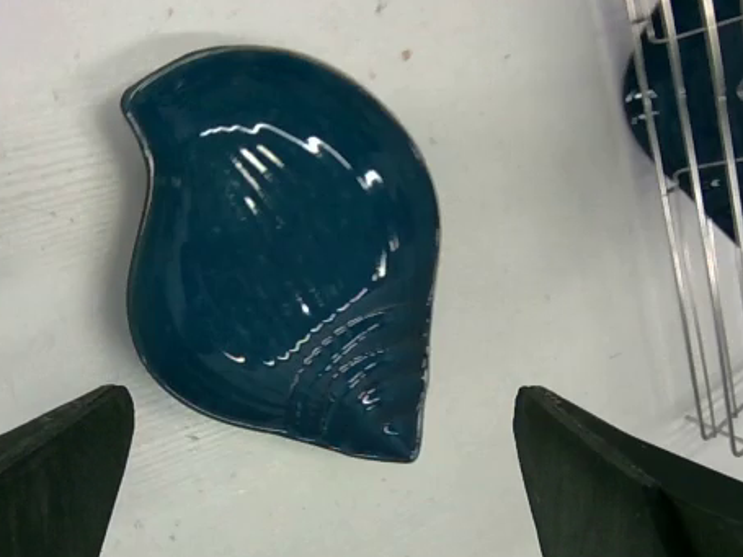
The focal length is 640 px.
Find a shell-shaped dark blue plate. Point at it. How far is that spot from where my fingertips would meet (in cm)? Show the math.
Where the fingertips would meet: pixel (320, 399), depth ≈ 14.9 cm
Shell-shaped dark blue plate: pixel (288, 245), depth ≈ 27.4 cm
Forward = object depth - fingertip depth = 27.4 - 14.9 = 12.5 cm
Right of the fingertips ≈ -1.9 cm
Down from the fingertips ≈ -5.2 cm
Total distance = √(forward² + right² + down²) = √(12.5² + (-1.9)² + (-5.2)²) = 13.7 cm
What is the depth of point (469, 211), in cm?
36.5
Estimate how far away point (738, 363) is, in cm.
52.0
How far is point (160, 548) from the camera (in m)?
0.299
